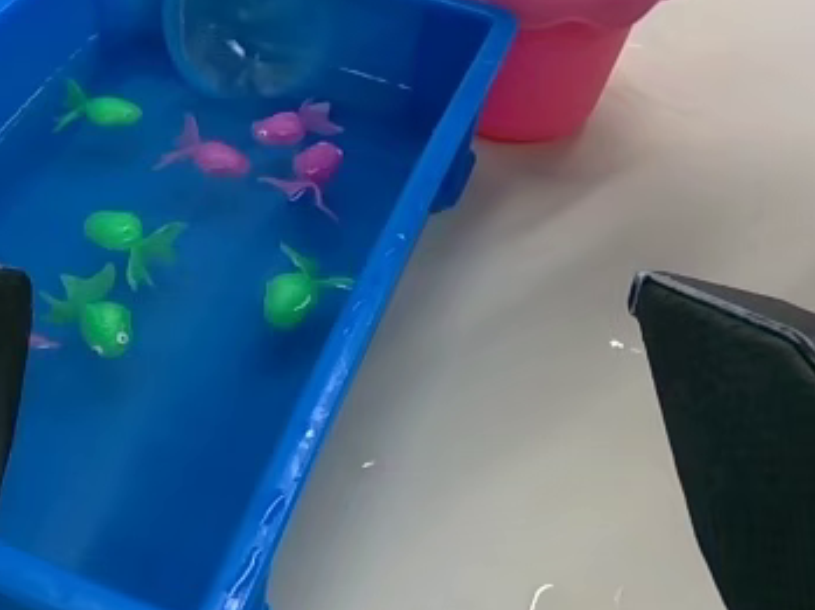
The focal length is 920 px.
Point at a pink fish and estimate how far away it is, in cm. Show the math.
Position in the image: (281, 129)
Edge pixels: (253, 133), (328, 116)
Size in the image = √((328 − 253)² + (133 − 116)²) = 77 px
Real size ≈ 3.6 cm
Depth = focal length × real size ÷ size in the image = 920 × 3.6 ÷ 77 = 43.0 cm
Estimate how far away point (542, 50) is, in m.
0.398
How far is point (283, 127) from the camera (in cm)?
40.6
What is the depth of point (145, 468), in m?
0.288
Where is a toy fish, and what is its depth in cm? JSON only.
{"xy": [110, 230], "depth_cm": 35.0}
